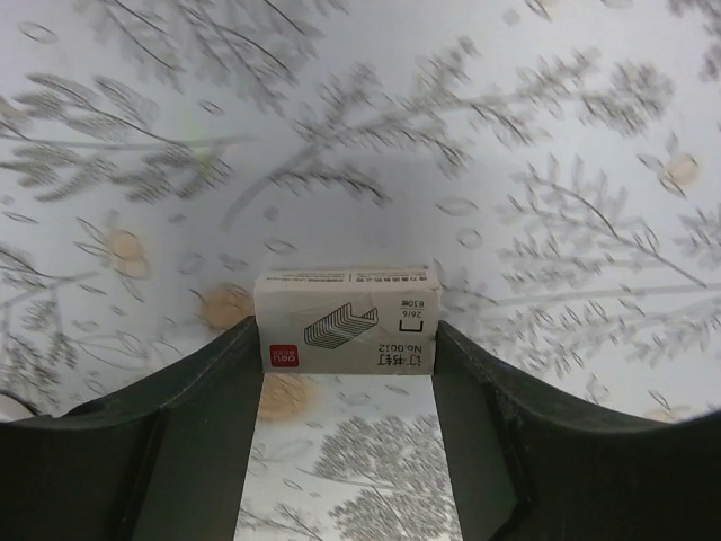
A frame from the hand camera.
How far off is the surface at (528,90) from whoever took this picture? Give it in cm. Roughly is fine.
12 cm.

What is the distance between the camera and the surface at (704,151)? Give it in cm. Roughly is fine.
12 cm.

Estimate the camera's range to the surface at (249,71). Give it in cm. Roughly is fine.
12 cm.

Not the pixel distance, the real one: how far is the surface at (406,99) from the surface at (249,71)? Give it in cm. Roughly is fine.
4 cm.

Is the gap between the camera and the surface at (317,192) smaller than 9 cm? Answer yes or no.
No.

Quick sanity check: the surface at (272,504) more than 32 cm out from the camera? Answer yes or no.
No.

